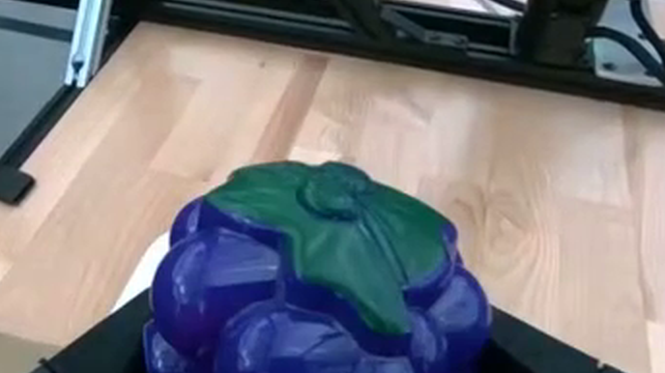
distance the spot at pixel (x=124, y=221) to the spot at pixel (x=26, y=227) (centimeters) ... 6
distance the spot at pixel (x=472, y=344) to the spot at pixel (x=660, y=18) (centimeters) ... 61
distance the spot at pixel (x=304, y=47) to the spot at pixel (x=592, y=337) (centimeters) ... 32
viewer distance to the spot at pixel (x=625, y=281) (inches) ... 16
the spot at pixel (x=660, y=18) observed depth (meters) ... 0.60
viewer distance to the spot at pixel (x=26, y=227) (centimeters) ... 38
